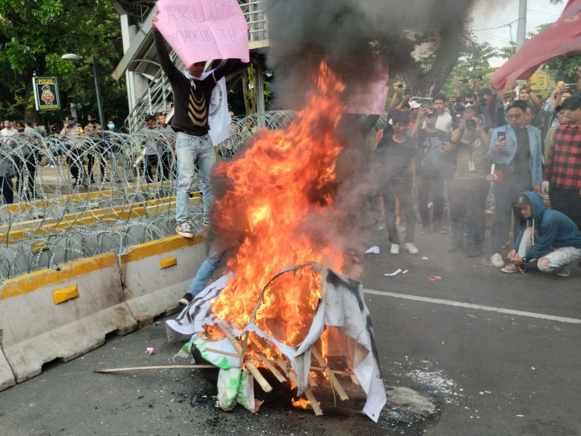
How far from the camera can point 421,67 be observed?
194 inches

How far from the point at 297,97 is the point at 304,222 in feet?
4.24

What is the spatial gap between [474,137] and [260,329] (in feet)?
18.8

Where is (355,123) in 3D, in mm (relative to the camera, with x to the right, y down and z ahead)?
(644, -939, 5233)

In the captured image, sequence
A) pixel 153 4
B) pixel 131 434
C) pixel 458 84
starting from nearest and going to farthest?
1. pixel 131 434
2. pixel 458 84
3. pixel 153 4

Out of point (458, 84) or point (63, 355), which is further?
point (458, 84)

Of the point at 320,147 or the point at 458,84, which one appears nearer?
the point at 320,147

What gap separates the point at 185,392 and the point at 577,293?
186 inches

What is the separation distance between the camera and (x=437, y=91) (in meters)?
6.18

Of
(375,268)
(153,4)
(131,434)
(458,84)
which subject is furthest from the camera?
(153,4)

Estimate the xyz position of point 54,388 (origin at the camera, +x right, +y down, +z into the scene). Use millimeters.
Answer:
(-1872, 1351, 4169)

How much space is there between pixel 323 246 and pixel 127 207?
3.63 meters

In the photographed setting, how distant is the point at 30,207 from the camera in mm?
7018

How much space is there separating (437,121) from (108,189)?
581 cm

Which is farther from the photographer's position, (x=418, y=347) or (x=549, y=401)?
(x=418, y=347)

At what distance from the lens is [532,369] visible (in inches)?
168

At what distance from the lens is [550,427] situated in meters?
3.45

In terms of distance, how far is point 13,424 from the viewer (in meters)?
3.66

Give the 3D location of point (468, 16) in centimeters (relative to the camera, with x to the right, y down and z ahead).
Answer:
(148, -167, 436)

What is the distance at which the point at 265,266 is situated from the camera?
4339 millimetres

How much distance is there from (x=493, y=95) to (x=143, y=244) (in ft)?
25.6

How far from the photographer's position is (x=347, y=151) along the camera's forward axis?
515 cm

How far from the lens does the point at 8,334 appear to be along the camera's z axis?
437cm
